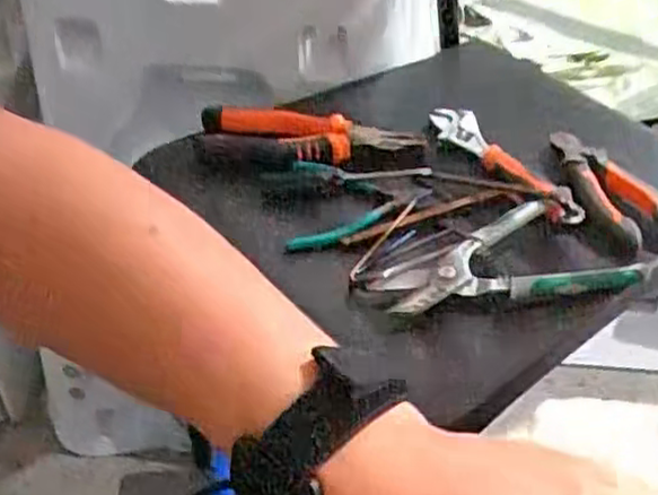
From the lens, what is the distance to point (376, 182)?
66.9 cm

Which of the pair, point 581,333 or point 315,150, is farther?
point 315,150

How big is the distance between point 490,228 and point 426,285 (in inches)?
3.08

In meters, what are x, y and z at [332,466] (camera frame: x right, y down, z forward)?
(0.001, 0.067, 0.243)

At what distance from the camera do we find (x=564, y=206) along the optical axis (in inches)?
24.55

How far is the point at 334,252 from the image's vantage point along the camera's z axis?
612mm

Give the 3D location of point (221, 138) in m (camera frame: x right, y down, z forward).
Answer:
(-0.094, -0.095, 0.701)

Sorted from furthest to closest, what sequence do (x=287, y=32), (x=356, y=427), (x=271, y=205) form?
(x=287, y=32)
(x=271, y=205)
(x=356, y=427)

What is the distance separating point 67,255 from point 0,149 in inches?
1.95

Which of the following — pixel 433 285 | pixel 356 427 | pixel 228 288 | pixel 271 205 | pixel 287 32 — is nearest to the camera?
pixel 356 427

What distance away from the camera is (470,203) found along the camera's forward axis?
2.171 feet

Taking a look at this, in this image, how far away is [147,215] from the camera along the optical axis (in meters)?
0.30

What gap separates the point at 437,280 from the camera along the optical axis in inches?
22.01

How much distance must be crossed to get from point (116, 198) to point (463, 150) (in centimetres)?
46.7

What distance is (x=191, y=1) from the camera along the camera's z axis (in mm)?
830

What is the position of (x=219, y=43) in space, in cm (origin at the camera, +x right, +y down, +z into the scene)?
(-11.7, -21.8, 85.9)

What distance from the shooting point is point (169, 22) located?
0.81 m

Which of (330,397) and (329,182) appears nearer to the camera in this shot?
(330,397)

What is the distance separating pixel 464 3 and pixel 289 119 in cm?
52.7

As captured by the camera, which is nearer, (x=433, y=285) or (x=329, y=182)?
(x=433, y=285)

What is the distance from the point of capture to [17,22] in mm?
860

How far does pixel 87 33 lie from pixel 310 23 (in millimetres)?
255

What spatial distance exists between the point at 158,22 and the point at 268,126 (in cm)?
21.7
